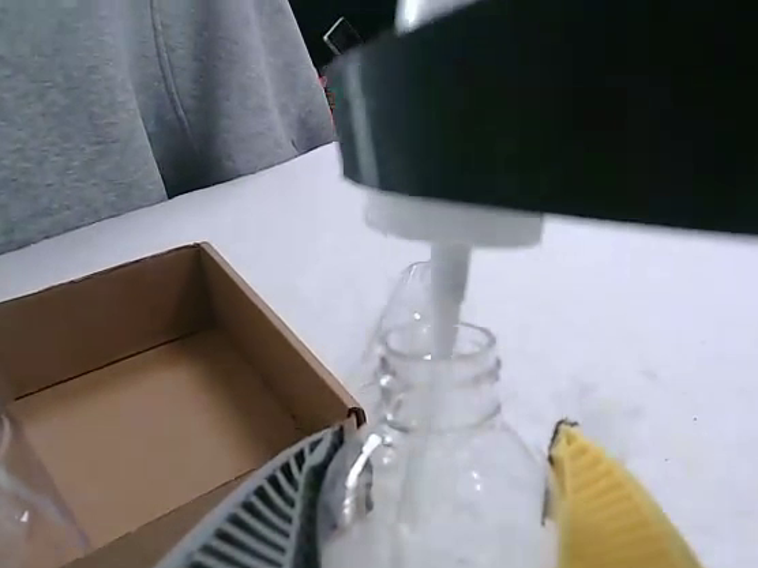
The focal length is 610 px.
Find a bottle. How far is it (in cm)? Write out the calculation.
Location: (438, 530)
Edges: (323, 487), (547, 487)
Apparent span = 547 - 323 = 224 px
Real span ~ 3.9 cm
Depth = focal length * real span / apparent span = 610 * 3.9 / 224 = 10.6 cm
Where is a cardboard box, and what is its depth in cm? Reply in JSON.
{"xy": [156, 382], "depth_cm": 30.0}
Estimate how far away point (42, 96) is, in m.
0.389
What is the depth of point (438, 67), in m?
0.066
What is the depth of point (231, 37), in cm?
46.7
